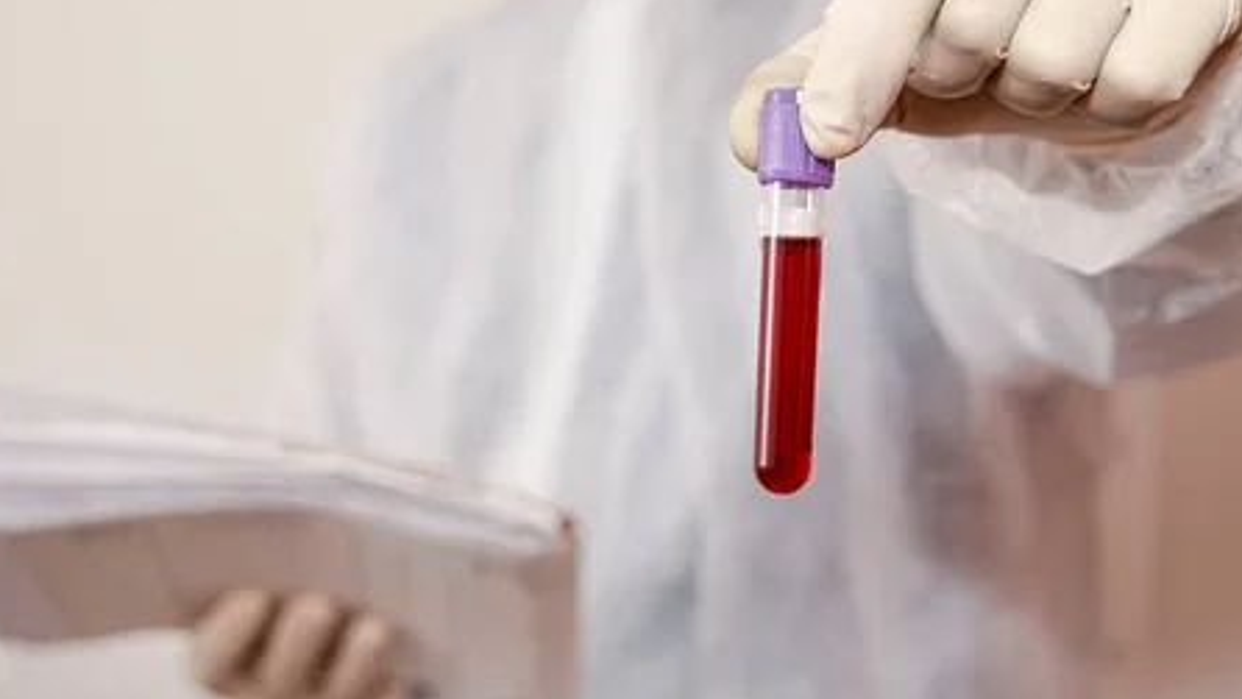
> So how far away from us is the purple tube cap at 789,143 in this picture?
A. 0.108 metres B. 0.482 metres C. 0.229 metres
B
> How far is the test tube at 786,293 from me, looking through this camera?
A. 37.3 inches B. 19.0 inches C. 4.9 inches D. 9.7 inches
B
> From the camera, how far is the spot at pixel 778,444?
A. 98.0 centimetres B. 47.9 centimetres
B
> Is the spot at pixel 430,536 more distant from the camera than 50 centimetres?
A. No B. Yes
B
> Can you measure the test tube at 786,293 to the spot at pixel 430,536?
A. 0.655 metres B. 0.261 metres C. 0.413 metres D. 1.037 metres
B
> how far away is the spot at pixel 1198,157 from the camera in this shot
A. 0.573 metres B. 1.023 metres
A
